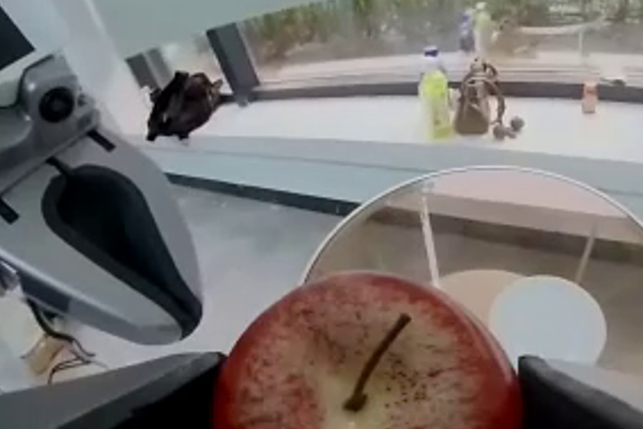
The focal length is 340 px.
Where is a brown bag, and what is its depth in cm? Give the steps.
Location: (482, 82)
Edge pixels: (479, 60), (479, 135)
Size in pixels = 135 - 60 = 75 px
Actual size ~ 21.2 cm
Depth = focal length * actual size / size in pixels = 340 * 21.2 / 75 = 96.1 cm
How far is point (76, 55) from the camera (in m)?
1.690
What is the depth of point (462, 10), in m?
1.047
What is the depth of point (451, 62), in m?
1.174
